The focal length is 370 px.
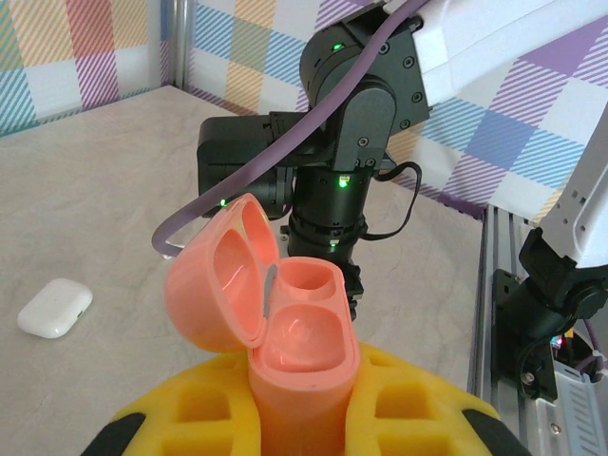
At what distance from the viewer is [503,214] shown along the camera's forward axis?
716 millimetres

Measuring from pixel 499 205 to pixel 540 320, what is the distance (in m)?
0.354

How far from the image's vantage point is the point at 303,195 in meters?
0.279

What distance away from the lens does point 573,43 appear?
0.563 m

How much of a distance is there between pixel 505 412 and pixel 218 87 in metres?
0.809

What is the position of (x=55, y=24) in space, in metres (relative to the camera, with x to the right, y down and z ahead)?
(-0.377, -0.318, 0.572)

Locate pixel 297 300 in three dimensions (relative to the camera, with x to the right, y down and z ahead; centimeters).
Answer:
(0.0, 1.7, 8.7)

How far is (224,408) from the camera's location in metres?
0.067

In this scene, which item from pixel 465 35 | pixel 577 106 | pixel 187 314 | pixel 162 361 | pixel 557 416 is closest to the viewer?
pixel 187 314

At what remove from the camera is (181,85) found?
2.847ft

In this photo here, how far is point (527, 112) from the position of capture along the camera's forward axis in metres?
0.633

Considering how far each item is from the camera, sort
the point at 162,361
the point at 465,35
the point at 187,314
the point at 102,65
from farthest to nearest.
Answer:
the point at 102,65, the point at 162,361, the point at 465,35, the point at 187,314

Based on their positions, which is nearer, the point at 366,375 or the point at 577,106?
the point at 366,375

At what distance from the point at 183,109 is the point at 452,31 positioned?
0.640 m

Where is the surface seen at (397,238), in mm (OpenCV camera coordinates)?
(153, 15, 577)

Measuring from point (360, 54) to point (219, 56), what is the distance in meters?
0.704

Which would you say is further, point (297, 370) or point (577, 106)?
point (577, 106)

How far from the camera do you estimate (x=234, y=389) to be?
6.9cm

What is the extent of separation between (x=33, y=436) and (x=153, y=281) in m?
0.169

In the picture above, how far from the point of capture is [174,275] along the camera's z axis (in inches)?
2.49

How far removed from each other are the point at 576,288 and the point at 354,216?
0.273 m

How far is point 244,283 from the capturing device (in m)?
0.081

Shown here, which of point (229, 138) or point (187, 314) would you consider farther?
point (229, 138)
